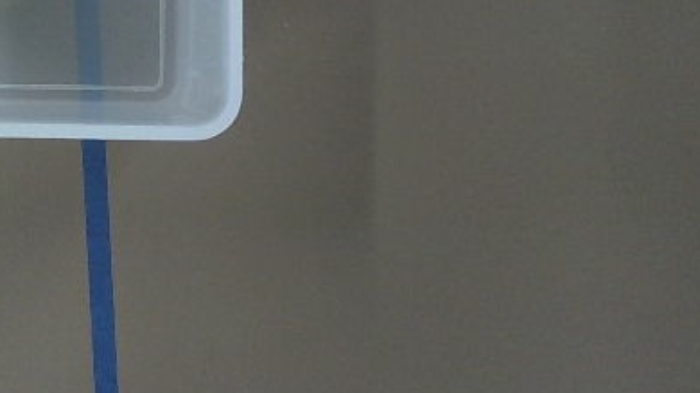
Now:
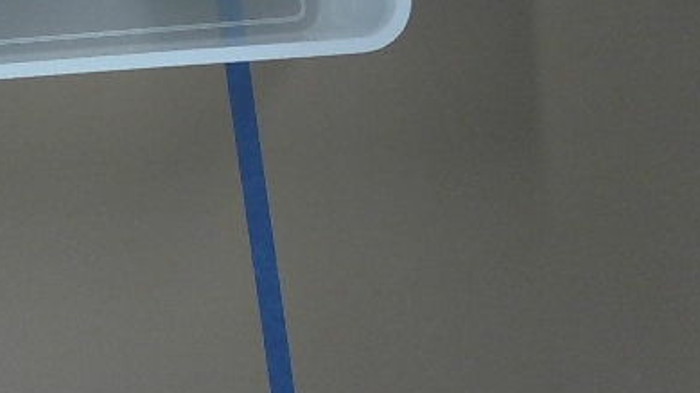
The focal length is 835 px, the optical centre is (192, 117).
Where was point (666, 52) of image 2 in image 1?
[491, 152]
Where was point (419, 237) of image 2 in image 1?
[252, 307]
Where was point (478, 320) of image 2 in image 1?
[301, 389]
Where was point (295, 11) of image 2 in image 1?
[153, 82]
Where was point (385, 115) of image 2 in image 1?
[230, 188]
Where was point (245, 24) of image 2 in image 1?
[103, 89]
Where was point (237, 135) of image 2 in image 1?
[87, 196]
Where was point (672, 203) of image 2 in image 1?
[485, 291]
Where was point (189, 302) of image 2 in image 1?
[24, 356]
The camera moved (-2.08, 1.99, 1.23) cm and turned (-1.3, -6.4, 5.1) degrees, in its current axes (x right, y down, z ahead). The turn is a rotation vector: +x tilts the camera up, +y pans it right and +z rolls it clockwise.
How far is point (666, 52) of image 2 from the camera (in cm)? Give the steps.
In image 1: (491, 152)
Lens distortion: small
Without the rotation = (491, 152) rotated by (1.3, 6.4, -5.1) degrees = (602, 102)
Disparity in x = 602 - 666 = -64 px
Pixels from centre = 602 - 192 = 410 px
Depth = (focal length · move right - pixels from centre · move ahead) / disparity = (835 · (-2.08) - 410 · 1.23) / (-64) = (-1736.8 - 504.3) / (-64) = -2241.1 / (-64) = 35.0 cm
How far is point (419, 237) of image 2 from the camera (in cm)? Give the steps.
In image 1: (252, 307)
Lens distortion: small
Without the rotation = (252, 307) rotated by (1.3, 6.4, -5.1) degrees = (362, 280)
Disparity in x = 362 - 419 = -57 px
Pixels from centre = 362 - 192 = 170 px
Depth = (focal length · move right - pixels from centre · move ahead) / disparity = (835 · (-2.08) - 170 · 1.23) / (-57) = (-1736.8 - 209.1) / (-57) = -1945.9 / (-57) = 34.1 cm
